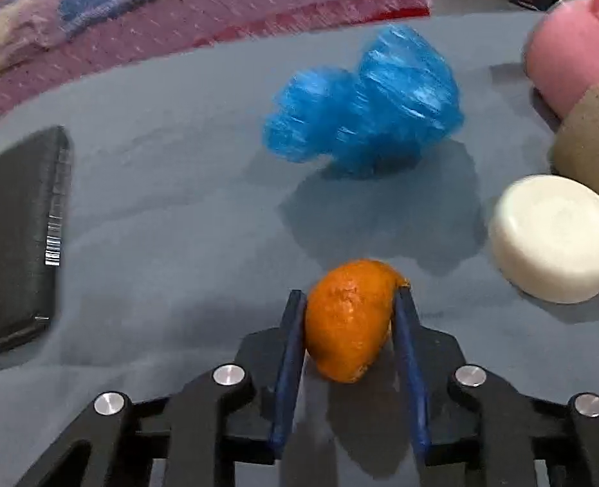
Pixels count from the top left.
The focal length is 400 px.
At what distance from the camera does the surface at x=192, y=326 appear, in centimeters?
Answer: 15.0cm
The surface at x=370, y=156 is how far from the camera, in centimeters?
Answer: 16.3cm
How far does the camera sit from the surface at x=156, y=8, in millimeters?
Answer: 767mm
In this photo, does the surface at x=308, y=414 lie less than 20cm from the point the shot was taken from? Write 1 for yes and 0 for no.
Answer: 1
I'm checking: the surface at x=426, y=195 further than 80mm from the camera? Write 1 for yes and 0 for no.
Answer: 1
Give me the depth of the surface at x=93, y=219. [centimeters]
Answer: 19.4cm
